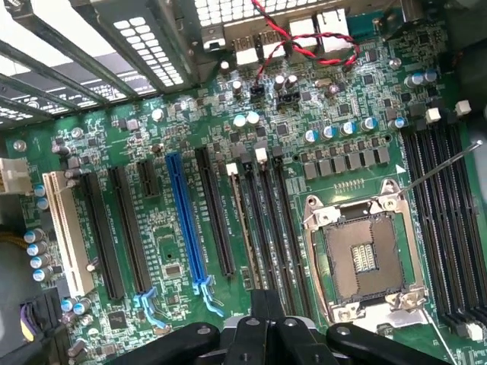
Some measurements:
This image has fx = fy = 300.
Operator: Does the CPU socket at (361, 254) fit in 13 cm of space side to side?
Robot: yep
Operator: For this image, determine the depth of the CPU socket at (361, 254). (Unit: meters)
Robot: Somewhere near 0.215 m.
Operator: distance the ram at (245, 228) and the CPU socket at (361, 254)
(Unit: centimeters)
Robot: 8.6 cm
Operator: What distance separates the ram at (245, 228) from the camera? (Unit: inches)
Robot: Estimated at 8.3 in.
